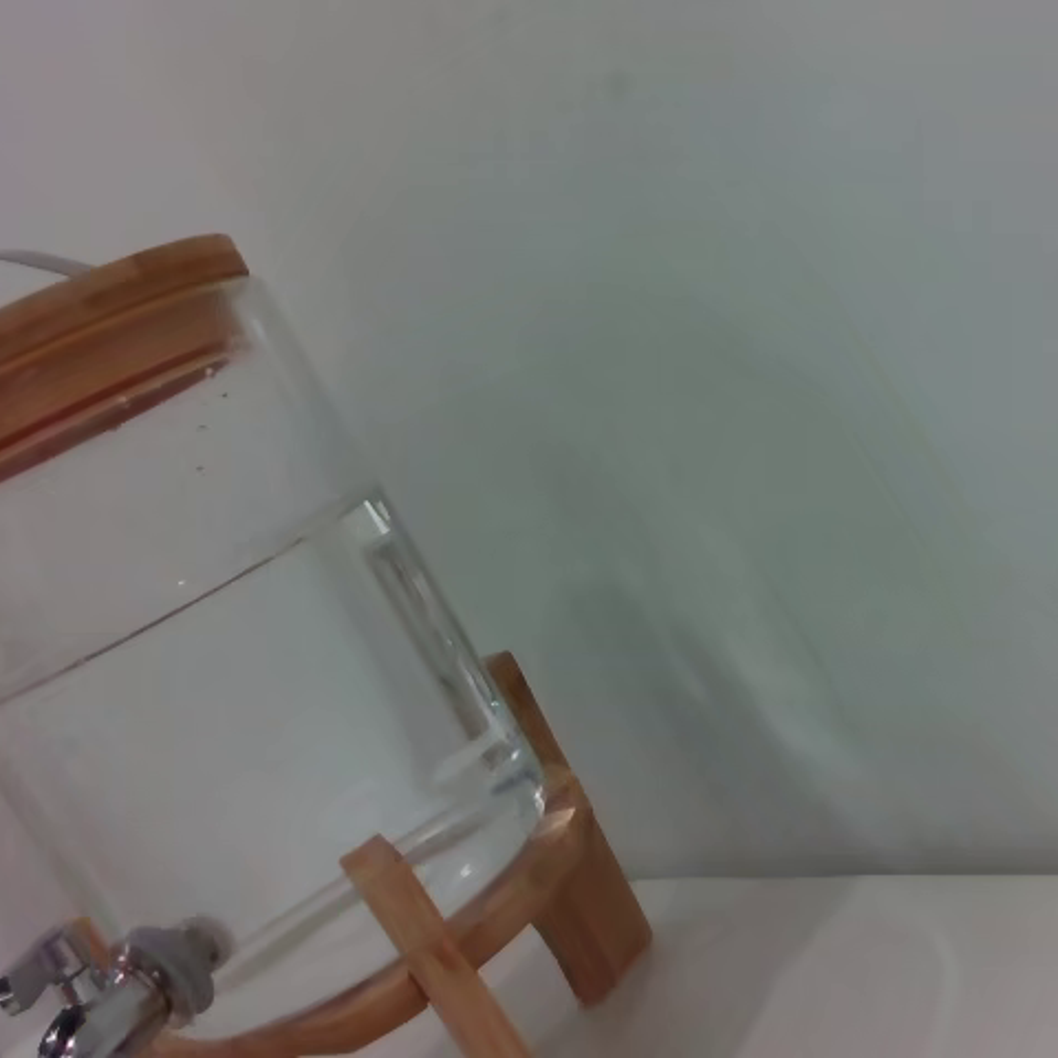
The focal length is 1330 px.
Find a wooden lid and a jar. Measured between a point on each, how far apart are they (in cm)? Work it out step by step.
Wooden lid: pixel (89, 351), depth ≈ 37.8 cm
Jar: pixel (236, 684), depth ≈ 39.9 cm
Offset in the image plane ≈ 10.2 cm
Depth offset = 39.9 − 37.8 = 2.1 cm
Distance = √(offset in the image plane² + depth offset²) = √(10.2² + 2.1²) = 10.4 cm
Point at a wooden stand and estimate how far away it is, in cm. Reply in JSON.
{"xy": [560, 865], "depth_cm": 44.6}
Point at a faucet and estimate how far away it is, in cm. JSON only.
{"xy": [153, 986], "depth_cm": 40.5}
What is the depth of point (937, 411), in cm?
43.0
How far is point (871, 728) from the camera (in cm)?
51.4
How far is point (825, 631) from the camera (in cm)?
50.3
